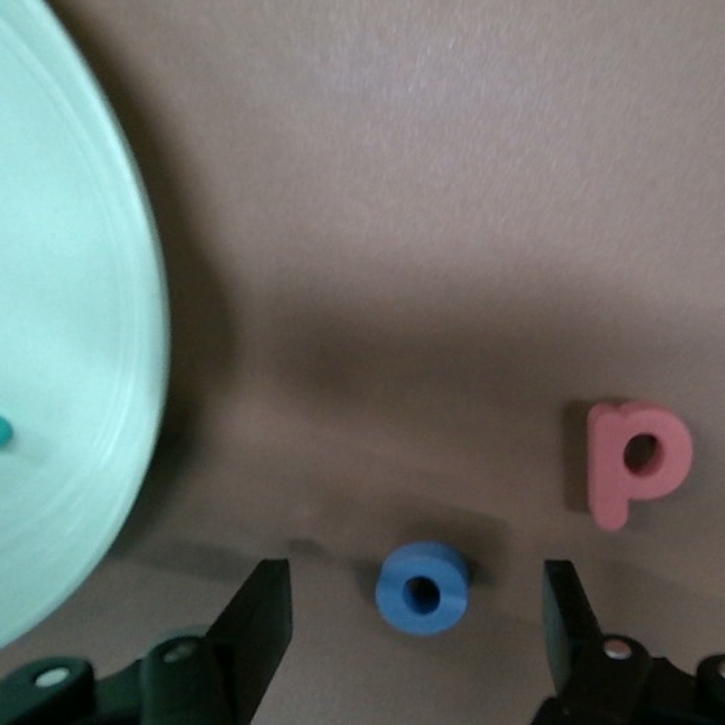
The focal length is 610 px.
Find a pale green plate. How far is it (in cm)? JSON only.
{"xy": [60, 315], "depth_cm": 14.7}
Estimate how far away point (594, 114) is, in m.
0.140
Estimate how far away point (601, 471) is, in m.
0.153
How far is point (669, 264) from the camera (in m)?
0.148
